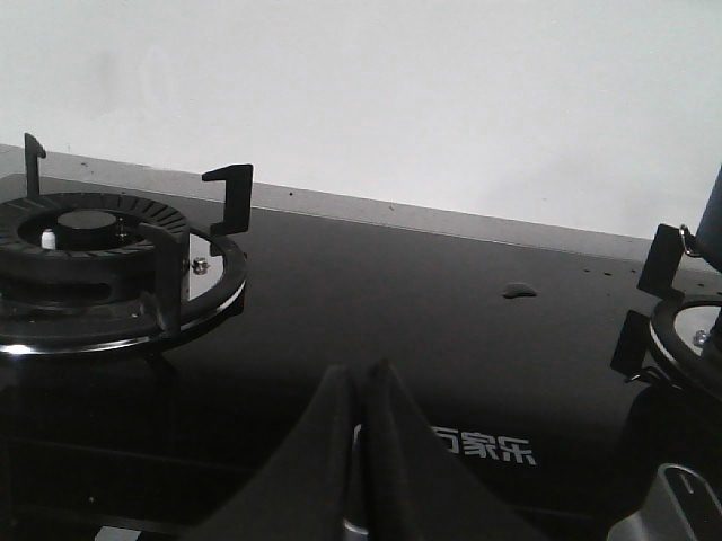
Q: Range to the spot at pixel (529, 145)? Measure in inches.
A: Maybe 21.8in.
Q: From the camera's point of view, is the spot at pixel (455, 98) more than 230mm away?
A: Yes
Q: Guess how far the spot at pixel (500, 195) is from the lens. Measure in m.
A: 0.574m or so.
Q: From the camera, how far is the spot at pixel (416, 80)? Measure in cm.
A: About 53.4cm from the camera.
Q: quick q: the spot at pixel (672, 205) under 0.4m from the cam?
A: No
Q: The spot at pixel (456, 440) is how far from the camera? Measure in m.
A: Depth: 0.244m.
